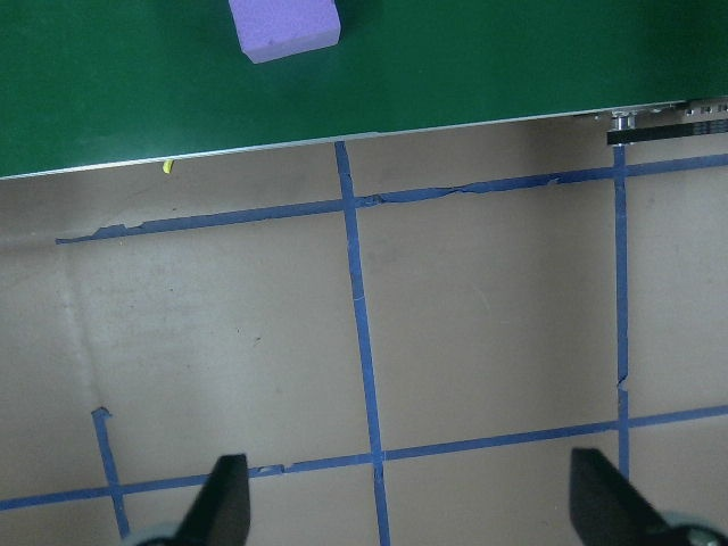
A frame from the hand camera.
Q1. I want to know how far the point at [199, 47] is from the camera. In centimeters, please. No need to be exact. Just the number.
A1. 36

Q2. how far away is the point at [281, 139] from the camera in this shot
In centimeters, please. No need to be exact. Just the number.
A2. 37

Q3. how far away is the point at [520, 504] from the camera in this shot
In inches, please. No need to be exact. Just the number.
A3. 21

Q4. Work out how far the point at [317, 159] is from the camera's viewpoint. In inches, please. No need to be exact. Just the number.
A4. 18

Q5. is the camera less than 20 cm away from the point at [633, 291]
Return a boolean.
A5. false

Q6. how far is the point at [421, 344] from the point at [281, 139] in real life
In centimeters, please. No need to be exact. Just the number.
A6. 23

